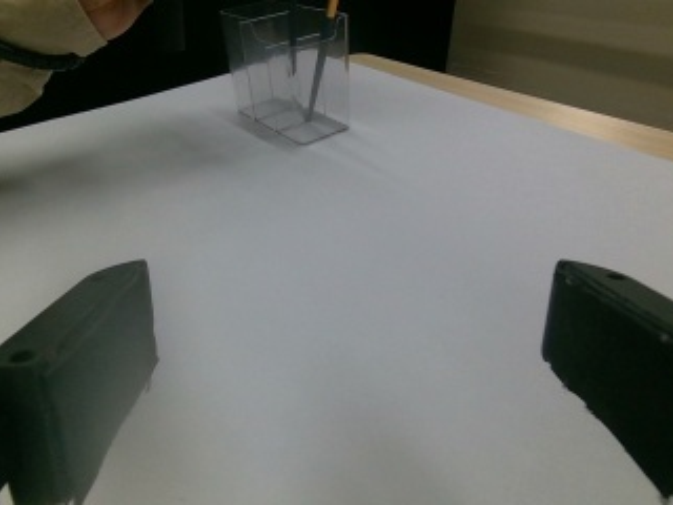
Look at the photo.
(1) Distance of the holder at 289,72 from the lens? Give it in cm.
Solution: Roughly 37.8 centimetres.
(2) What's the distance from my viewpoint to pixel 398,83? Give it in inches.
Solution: Roughly 20.8 inches.
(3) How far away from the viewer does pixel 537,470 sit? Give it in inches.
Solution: Roughly 6.9 inches.
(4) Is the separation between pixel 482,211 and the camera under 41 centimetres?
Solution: Yes.
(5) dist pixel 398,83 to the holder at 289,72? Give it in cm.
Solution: Roughly 19.1 centimetres.
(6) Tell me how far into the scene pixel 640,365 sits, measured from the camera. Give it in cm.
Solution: Roughly 7.3 centimetres.
